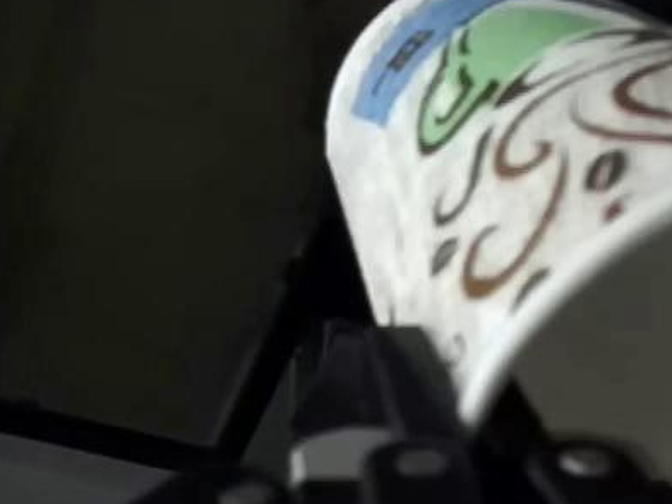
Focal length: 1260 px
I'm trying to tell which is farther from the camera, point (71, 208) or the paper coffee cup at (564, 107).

Point (71, 208)

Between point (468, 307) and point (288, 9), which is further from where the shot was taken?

Point (288, 9)

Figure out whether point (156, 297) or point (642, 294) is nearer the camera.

Point (642, 294)

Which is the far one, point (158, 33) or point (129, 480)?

Point (129, 480)

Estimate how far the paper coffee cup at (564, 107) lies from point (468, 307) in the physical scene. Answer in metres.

0.03 m

